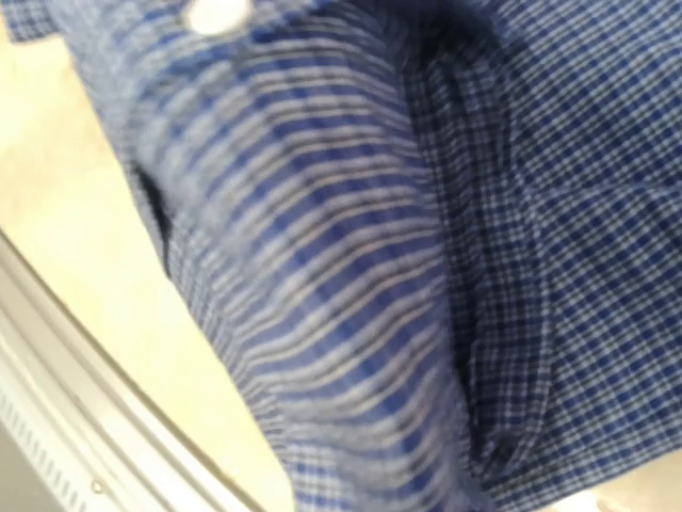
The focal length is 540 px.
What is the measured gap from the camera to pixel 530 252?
200 millimetres

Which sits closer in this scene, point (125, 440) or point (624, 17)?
point (624, 17)

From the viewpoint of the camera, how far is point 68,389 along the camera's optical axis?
34.9 centimetres

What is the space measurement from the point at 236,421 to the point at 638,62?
0.249 meters

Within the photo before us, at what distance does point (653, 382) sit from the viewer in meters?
0.174

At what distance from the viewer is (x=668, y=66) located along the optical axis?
0.580ft

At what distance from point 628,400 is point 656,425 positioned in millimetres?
15

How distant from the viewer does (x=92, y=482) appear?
1.105 feet

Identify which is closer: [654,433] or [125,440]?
[654,433]

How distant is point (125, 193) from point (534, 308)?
247 millimetres

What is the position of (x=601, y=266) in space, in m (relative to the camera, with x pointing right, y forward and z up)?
(0.099, 0.189, -0.004)

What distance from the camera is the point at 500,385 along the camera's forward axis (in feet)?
0.630

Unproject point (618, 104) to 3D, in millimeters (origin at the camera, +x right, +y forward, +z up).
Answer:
(107, 187, 57)

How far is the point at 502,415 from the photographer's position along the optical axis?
0.620 ft

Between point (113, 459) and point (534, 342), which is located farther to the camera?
point (113, 459)

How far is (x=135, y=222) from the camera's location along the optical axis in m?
0.316

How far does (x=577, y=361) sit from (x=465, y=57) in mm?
128

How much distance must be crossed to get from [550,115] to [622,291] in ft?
0.240

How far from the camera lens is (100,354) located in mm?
332

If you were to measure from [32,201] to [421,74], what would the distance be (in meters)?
0.308

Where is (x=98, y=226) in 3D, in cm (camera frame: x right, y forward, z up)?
(-15.3, 33.4, 1.9)
